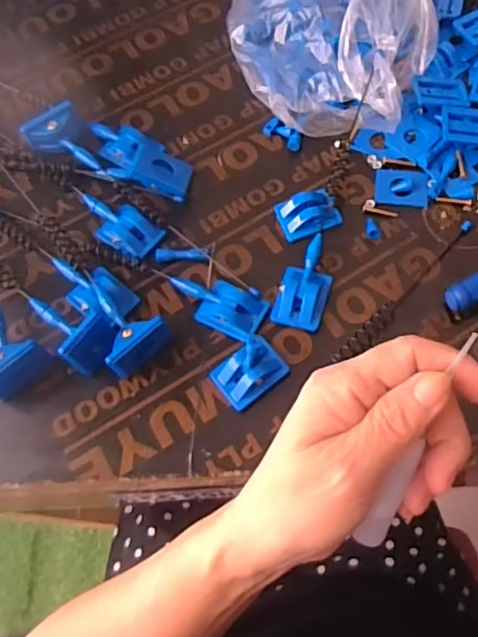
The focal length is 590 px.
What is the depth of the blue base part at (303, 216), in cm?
44.3
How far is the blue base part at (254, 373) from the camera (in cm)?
39.2
